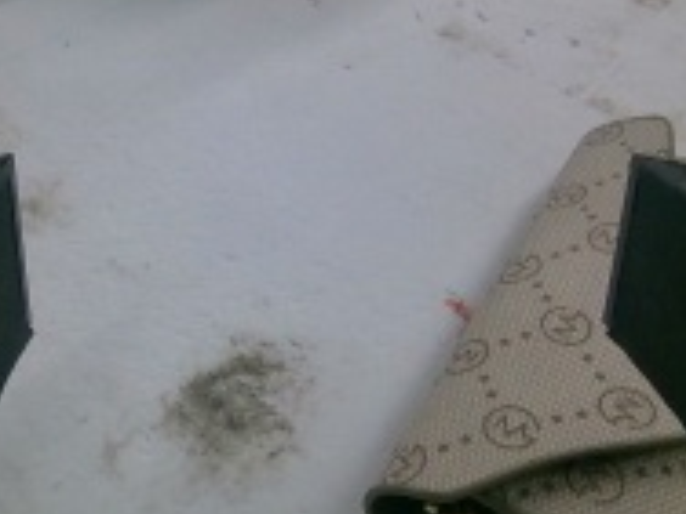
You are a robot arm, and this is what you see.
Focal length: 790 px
Input: From the camera's point of view, which is nearer: point x=552, y=111 or the purse at x=549, y=428?
Output: The purse at x=549, y=428.
Input: Camera distance of point x=257, y=486, in m?
Output: 0.152 metres.
Input: depth from camera for point x=71, y=402
Report lengths in m.
Output: 0.159 metres.
Input: Does point x=665, y=486 or point x=538, y=242 sit farther from the camera?
Output: Point x=538, y=242.
